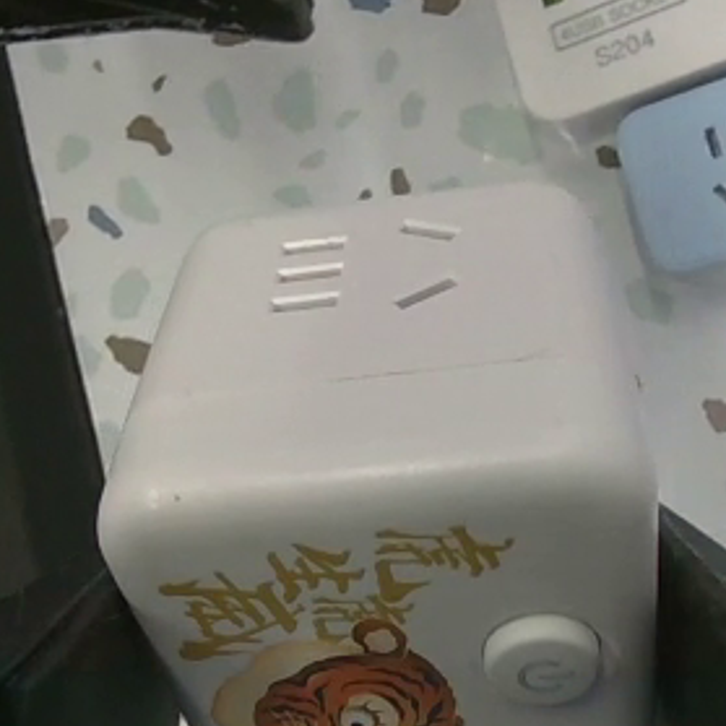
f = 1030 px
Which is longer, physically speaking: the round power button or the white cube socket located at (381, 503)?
the white cube socket

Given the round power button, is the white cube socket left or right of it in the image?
left

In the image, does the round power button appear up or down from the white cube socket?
down

